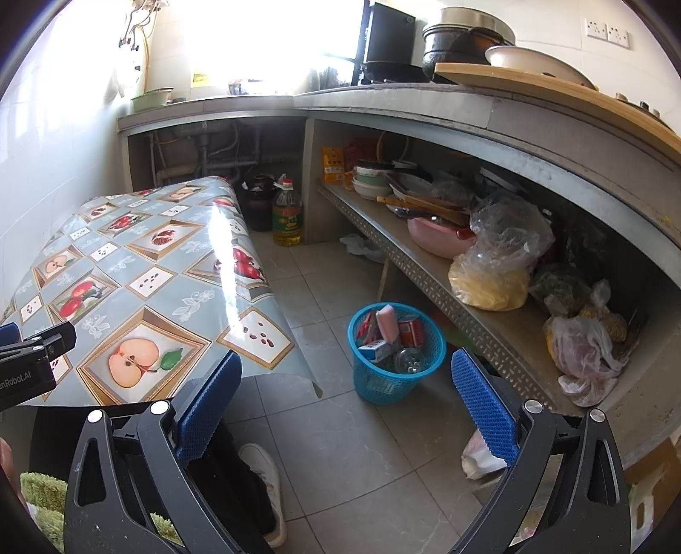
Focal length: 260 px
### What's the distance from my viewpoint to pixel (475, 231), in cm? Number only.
44.4

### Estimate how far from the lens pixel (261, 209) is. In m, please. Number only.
1.327

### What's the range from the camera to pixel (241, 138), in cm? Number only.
132.4

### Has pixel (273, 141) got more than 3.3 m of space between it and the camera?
No.

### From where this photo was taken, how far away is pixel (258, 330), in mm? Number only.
256

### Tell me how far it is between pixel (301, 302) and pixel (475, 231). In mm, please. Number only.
732

